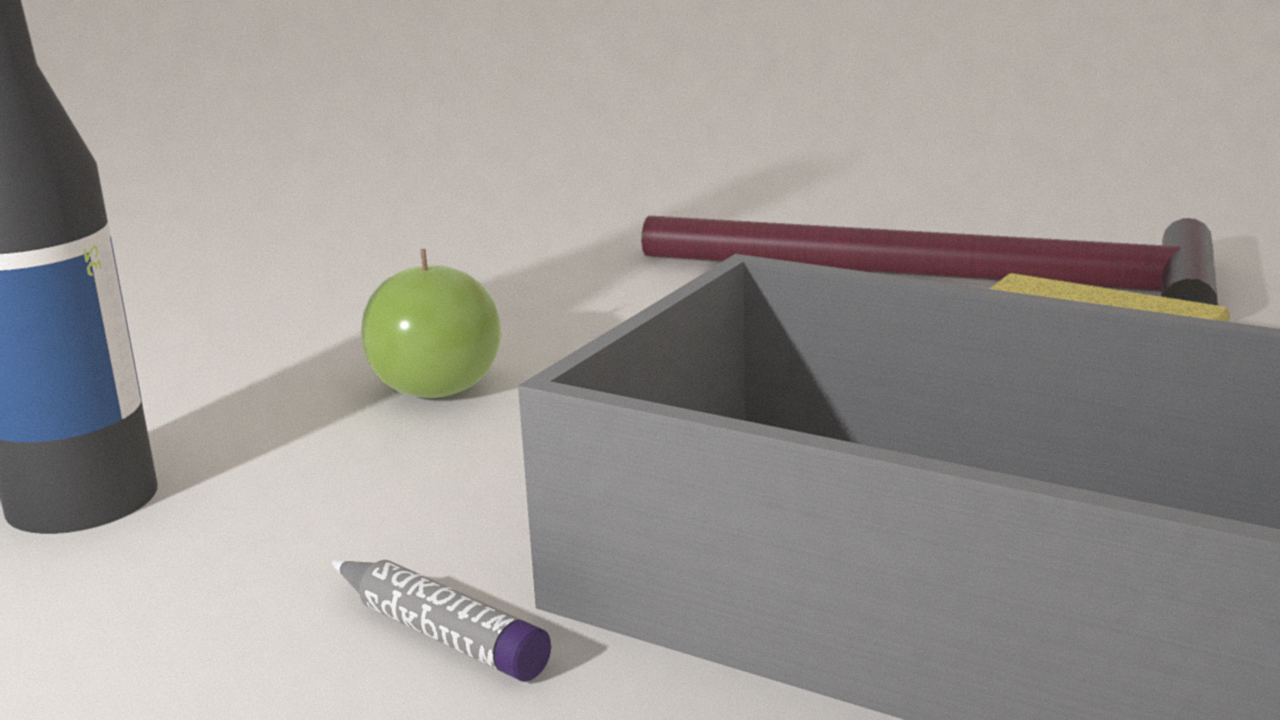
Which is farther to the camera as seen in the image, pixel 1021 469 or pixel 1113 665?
pixel 1021 469

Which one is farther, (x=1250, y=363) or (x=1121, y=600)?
(x=1250, y=363)

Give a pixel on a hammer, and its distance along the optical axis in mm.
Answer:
(953, 253), 774 mm

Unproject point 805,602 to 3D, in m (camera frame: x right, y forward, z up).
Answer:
(0.050, 0.420, -0.073)

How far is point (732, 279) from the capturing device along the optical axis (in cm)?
55.7

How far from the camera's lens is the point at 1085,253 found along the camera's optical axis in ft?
2.468

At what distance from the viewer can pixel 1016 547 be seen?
1.236 feet

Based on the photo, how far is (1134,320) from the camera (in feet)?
1.599

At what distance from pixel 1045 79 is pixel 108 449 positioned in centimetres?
101.2

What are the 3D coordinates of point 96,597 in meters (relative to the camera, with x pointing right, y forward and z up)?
(-0.196, 0.501, -0.086)

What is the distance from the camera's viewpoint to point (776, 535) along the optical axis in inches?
16.44

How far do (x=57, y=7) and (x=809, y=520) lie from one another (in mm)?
2068

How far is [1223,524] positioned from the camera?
0.349 metres

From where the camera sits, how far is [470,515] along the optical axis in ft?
1.798

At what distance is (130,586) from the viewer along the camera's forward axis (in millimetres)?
508

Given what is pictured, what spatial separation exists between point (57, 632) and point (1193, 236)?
1.956 ft

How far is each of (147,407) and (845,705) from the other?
390mm
